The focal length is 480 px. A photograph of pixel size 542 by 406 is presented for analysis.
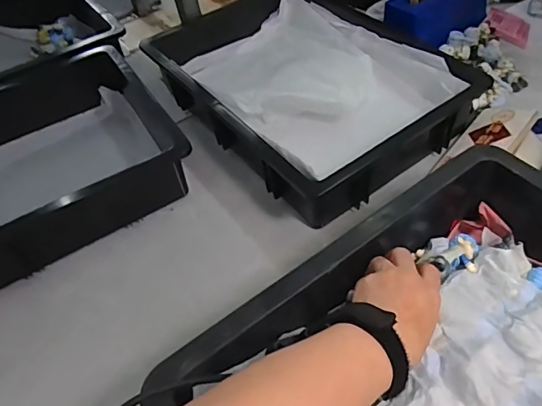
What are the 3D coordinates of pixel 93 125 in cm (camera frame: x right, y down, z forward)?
(-28.3, -12.5, 77.1)

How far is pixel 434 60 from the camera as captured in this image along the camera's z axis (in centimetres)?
64.4

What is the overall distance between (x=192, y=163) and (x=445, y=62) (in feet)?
1.25

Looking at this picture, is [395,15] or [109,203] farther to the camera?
[395,15]

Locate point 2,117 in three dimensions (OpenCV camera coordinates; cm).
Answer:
(-41.3, -13.4, 75.1)

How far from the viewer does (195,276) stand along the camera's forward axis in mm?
547

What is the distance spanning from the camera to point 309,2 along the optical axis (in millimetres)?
816

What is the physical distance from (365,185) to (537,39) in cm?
45.6

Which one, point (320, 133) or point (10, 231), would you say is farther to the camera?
point (320, 133)

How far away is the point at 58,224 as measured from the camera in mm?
569

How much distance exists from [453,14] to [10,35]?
806 mm

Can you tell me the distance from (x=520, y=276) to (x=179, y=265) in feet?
1.19

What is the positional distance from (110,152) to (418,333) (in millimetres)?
578

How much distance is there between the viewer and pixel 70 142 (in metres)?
0.76

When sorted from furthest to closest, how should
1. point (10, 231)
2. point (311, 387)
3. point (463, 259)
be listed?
1. point (10, 231)
2. point (463, 259)
3. point (311, 387)

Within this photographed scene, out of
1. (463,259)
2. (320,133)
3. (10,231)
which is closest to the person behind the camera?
(463,259)

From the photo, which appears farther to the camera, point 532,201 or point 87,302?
point 87,302

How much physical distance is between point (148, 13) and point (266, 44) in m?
0.34

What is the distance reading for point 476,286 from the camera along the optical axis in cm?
44.6

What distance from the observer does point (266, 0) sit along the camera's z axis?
84.8 cm

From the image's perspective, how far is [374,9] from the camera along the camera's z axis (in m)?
0.82

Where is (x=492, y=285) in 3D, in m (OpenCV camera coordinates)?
(0.212, 0.078, 0.448)

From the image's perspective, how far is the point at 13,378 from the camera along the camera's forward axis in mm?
512
